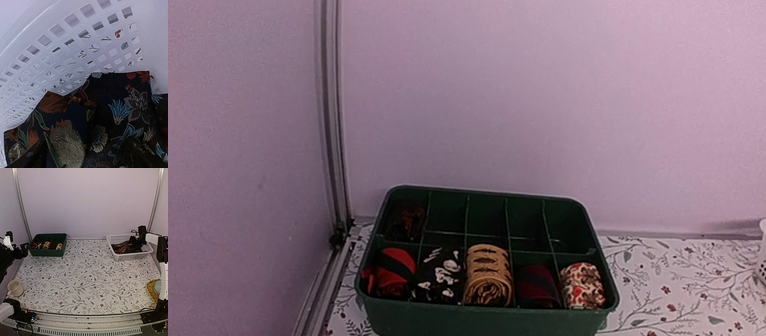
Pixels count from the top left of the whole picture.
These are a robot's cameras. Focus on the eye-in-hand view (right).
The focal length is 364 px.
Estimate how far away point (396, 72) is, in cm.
50.2
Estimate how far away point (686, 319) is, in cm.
48.6
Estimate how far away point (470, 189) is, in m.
0.62
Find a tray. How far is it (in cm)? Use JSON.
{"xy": [484, 323], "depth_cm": 38.9}
